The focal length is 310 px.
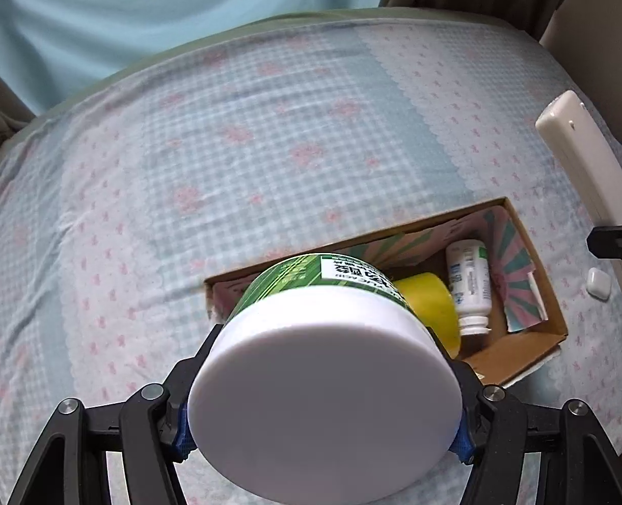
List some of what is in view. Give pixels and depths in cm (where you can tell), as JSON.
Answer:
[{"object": "small white earbud case", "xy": [598, 284]}, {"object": "white pill bottle", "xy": [468, 285], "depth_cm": 30.9}, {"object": "yellow tape roll", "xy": [431, 307], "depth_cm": 26.0}, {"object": "open cardboard box", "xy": [518, 361], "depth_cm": 24.1}, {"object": "white lid", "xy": [324, 397], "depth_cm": 6.1}]

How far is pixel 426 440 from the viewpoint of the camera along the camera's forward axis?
6.3 cm

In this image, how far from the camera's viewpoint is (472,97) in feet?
1.547

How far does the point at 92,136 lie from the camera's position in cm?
44.1

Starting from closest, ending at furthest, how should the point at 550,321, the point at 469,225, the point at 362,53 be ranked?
the point at 550,321 < the point at 469,225 < the point at 362,53

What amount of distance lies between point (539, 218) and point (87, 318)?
0.678 metres

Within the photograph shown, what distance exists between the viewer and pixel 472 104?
0.466 meters

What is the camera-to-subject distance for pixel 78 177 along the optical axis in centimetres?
41.4

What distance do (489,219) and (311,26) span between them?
51.5 centimetres

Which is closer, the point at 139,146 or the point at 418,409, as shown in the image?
the point at 418,409

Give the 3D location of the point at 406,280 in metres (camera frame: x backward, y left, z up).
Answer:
(-0.287, -0.090, -0.027)

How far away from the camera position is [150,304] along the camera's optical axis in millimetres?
351

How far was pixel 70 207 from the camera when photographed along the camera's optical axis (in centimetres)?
39.7

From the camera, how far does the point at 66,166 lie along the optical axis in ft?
1.384

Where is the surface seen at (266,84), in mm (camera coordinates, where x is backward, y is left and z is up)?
(-471, 78, 282)

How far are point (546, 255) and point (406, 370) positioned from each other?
1.514ft

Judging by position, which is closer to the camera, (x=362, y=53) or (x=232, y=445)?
(x=232, y=445)

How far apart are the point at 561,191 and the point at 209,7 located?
939 mm
